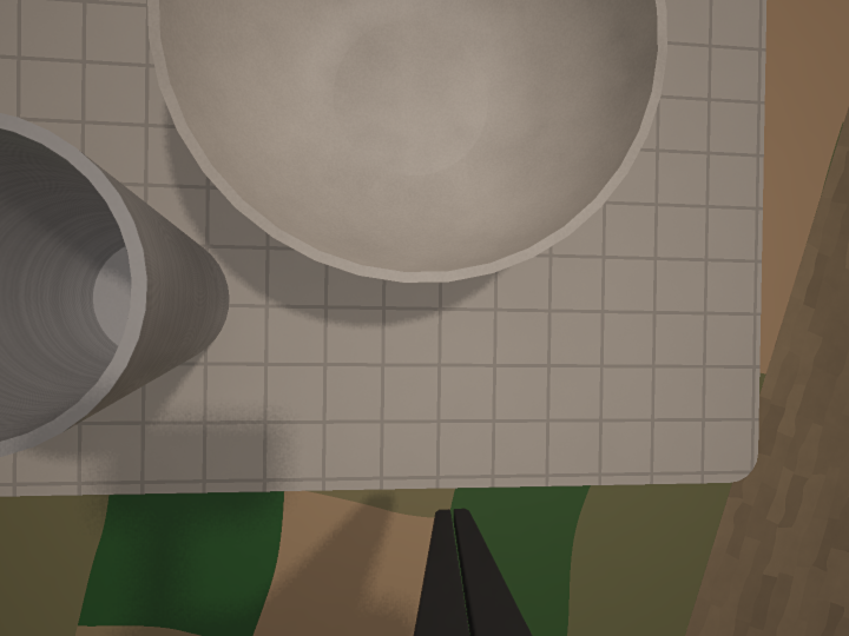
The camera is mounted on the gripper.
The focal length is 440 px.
how far forward must the claw go to be level with the cup at <87, 289>
In cm, please. -> 5.7 cm.
Please estimate how far the bowl at <413, 120> lies ahead of the gripper tips along its pointing axis. In cm, please. -> 8.0 cm.
How far ahead of your fingertips is the point at <263, 39>, counting only the way the gripper faces? In cm, please. -> 7.2 cm.
Report the horizontal and vertical correction that brings the gripper in line with the cup at <87, 289>. In cm, please. -> Left: 12.4 cm, up: 5.2 cm.
